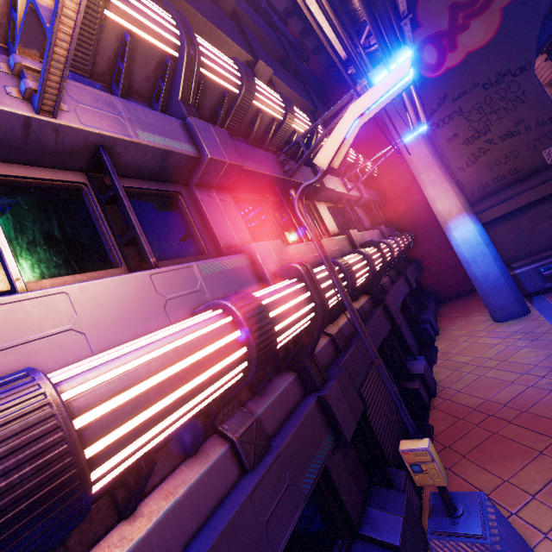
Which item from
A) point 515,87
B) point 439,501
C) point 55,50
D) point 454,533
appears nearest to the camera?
point 55,50

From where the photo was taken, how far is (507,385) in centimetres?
702

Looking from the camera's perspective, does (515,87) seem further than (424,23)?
No

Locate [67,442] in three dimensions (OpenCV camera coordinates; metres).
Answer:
(-1.01, 0.81, 1.34)

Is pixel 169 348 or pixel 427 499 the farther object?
pixel 427 499

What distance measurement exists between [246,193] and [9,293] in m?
4.55

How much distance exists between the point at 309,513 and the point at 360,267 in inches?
179

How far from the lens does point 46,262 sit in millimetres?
2781

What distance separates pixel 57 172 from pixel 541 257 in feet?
50.9

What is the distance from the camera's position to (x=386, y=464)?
17.9 feet

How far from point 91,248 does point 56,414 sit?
233cm

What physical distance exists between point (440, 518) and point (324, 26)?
10.9 meters

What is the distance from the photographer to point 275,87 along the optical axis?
988 cm

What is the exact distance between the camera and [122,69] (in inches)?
154

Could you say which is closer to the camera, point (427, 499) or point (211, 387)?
point (211, 387)

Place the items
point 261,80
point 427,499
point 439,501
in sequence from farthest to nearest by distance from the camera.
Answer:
1. point 261,80
2. point 427,499
3. point 439,501

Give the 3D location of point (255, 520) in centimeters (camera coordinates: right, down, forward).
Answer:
(-19, 227, 256)

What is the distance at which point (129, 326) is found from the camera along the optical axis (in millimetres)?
2430

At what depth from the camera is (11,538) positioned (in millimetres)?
1135

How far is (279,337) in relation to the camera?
10.4 ft

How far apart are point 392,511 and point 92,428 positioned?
486 cm

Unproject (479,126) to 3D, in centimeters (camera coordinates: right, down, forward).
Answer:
(942, -694, 1280)

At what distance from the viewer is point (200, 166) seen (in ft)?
14.4
